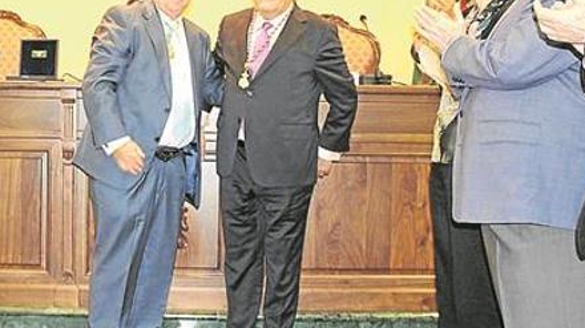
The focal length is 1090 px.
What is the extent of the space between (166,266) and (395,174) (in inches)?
42.5

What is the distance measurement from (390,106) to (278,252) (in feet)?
3.15

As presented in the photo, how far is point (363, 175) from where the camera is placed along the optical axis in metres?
4.59

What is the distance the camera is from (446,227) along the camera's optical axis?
340 cm

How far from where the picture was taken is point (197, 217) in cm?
457

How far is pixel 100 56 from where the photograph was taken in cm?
393

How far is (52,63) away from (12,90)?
13.3 inches

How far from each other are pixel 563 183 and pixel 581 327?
1.09 ft

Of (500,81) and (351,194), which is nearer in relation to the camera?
(500,81)

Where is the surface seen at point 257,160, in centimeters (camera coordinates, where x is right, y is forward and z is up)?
(-13, 394, 1)

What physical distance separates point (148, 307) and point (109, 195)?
484mm

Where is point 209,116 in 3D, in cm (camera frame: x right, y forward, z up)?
(-35, 455, 20)

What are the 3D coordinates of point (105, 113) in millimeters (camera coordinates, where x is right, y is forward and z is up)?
(-660, 3829, 178)

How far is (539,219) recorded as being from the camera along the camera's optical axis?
8.52 ft

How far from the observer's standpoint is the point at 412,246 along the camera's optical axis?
4.63 m

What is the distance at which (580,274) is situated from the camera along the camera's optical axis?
260 centimetres

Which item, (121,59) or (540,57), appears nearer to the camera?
(540,57)

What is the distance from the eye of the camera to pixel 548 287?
2609 mm

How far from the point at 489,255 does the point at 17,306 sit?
2369 millimetres

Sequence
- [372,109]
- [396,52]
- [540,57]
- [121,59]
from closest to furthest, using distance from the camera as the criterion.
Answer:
[540,57], [121,59], [372,109], [396,52]

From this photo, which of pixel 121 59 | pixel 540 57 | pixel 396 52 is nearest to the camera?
pixel 540 57

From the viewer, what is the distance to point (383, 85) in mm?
4704
